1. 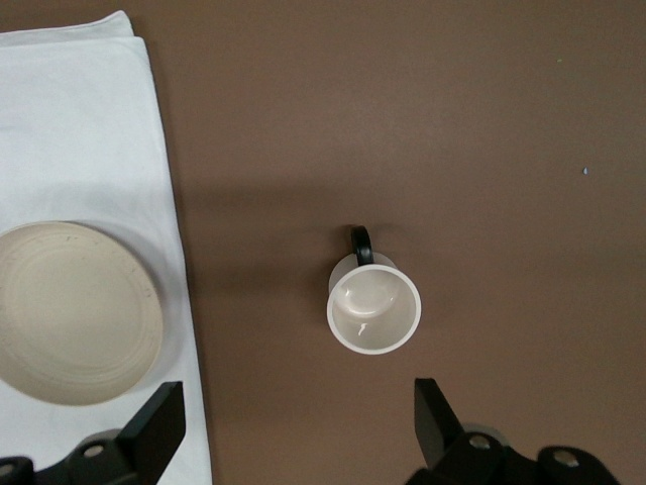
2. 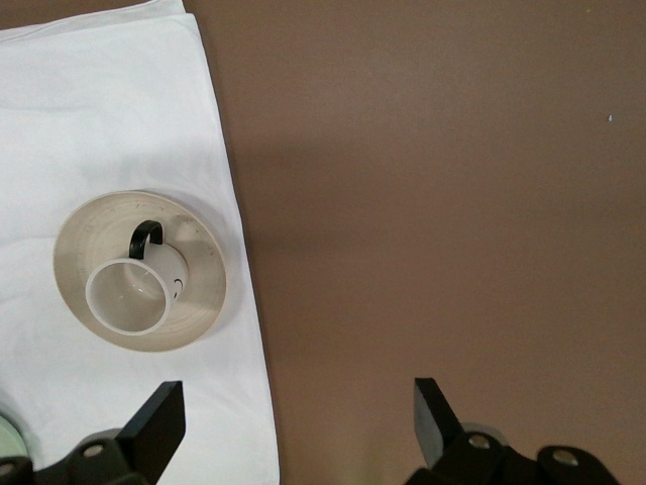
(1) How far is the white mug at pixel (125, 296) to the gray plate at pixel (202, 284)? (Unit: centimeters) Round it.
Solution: 10 centimeters
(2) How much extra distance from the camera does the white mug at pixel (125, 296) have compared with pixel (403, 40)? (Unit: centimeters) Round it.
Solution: 7 centimeters
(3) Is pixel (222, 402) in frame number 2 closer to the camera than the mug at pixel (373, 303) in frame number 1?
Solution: No
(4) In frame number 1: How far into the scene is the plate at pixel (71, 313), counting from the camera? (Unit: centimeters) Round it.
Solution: 47 centimeters
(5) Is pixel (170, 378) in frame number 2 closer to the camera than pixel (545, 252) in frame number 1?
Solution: No
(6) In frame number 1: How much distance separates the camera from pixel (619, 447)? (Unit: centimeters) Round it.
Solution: 53 centimeters
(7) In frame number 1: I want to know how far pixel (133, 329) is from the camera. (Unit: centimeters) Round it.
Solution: 47 centimeters
